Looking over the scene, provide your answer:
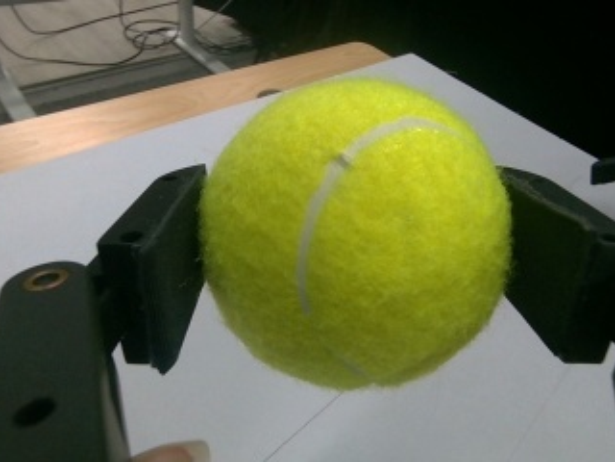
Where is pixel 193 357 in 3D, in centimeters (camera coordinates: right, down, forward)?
(-6.9, 7.6, 25.5)

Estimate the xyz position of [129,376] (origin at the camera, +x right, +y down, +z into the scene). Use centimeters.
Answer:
(-10.2, 8.3, 24.1)

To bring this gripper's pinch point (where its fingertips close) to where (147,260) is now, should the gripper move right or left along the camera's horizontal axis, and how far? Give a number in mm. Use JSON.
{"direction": "left", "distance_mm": 37}

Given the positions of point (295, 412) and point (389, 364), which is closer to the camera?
point (389, 364)

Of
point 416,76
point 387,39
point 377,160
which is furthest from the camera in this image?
point 387,39

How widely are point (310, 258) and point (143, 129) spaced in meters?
0.420

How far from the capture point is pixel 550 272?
0.085 metres

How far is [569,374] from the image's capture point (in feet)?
0.942

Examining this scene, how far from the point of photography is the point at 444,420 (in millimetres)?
252

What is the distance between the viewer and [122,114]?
0.458 metres

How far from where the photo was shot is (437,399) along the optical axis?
0.260 m

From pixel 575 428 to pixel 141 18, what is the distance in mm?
2521

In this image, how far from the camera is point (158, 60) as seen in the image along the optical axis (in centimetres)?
193.1

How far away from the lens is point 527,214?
0.092 meters

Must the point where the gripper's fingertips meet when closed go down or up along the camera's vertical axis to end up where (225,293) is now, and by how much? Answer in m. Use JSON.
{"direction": "down", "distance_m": 0.018}

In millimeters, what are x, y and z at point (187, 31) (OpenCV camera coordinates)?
(-557, -925, 1948)

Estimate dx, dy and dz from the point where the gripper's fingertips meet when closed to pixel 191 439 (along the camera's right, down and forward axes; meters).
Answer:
(-0.069, 0.115, 0.114)

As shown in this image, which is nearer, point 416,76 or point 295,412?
point 295,412

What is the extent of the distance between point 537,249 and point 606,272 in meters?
0.016

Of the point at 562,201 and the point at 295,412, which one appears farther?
the point at 295,412

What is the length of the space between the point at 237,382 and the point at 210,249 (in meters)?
0.179

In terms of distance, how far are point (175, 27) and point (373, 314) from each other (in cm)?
244.0

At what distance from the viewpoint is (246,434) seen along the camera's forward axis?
0.229m

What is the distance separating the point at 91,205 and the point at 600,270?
0.340 m

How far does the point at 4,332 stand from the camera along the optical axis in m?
0.062

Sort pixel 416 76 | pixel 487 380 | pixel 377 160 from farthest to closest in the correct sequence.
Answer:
pixel 416 76
pixel 487 380
pixel 377 160

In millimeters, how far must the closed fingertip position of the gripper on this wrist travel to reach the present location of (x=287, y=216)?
31
